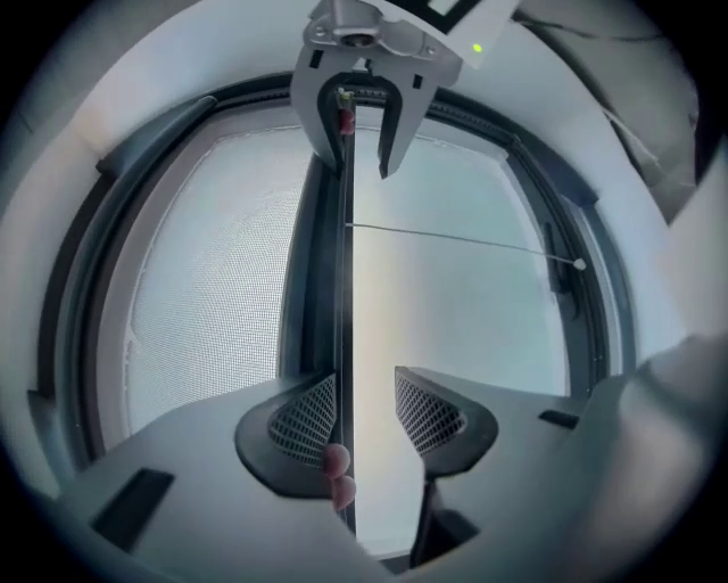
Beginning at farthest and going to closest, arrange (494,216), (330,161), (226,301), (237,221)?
1. (494,216)
2. (237,221)
3. (226,301)
4. (330,161)

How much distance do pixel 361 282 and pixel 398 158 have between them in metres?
0.135

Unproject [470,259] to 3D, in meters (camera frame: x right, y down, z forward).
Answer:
(0.155, -0.044, 0.227)

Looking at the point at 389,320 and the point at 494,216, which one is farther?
the point at 494,216

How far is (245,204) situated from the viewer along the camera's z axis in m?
0.213

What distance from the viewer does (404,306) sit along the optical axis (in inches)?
7.64

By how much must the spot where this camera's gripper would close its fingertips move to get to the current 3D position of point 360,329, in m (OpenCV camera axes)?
(-0.013, -0.010, 0.070)

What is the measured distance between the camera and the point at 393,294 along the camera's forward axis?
0.197m

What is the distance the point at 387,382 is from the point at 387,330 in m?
0.055

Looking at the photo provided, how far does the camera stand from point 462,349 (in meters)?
0.186

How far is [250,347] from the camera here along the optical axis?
15.9 cm

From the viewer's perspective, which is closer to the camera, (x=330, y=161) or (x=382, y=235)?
(x=330, y=161)

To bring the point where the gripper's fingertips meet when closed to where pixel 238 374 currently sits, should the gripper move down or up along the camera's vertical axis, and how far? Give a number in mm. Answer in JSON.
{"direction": "down", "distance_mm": 37}

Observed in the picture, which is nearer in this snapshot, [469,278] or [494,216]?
[469,278]

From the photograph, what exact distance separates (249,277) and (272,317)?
5.9 centimetres

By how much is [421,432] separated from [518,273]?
0.298 m

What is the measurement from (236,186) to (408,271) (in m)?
0.309

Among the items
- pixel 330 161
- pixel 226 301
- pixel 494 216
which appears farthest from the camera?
pixel 494 216

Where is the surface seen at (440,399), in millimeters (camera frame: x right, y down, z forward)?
(31, 46, 61)

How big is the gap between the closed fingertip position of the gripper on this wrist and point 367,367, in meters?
0.065

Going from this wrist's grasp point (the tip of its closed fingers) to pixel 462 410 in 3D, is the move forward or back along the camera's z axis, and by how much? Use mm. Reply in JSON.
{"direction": "back", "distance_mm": 61}

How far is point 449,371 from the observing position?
0.177 meters

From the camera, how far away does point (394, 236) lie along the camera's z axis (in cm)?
22.2

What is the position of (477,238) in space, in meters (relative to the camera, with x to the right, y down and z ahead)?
(0.181, -0.082, 0.242)

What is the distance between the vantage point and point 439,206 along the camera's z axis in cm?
25.1

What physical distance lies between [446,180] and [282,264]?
0.321 m

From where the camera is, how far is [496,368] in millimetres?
183
